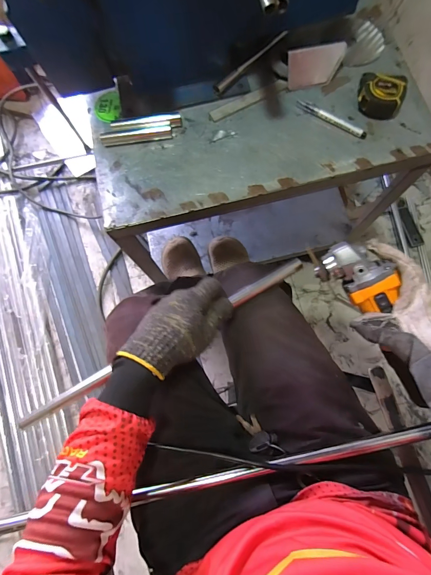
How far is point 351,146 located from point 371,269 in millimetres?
261

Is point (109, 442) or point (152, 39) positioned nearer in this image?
point (109, 442)

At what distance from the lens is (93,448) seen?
0.307m

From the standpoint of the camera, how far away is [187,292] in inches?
15.62

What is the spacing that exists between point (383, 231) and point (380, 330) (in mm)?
795

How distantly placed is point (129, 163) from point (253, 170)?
0.224 meters

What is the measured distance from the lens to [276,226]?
3.110 ft

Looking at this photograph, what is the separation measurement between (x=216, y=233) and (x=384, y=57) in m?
0.552

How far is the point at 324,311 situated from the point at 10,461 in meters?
1.070

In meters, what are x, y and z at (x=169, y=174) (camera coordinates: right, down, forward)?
(-0.083, -0.201, 0.554)

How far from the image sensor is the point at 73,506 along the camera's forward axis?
28.3 cm

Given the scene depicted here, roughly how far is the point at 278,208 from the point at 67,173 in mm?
812

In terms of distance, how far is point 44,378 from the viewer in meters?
0.996

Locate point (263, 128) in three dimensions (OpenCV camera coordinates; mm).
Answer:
(87, -289, 565)

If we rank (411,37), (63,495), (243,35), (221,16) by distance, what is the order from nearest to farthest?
(63,495) → (221,16) → (243,35) → (411,37)

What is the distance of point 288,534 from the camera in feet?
1.011

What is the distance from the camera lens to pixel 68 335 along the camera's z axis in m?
1.038

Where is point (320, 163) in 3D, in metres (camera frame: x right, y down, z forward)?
(0.182, -0.216, 0.539)

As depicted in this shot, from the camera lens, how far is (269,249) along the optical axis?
93.2cm

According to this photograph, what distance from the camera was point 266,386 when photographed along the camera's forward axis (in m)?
0.427

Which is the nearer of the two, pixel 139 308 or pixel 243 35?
pixel 139 308

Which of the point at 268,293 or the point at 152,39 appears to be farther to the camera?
the point at 152,39

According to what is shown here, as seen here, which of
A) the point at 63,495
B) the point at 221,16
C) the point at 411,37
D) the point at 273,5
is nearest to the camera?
the point at 63,495
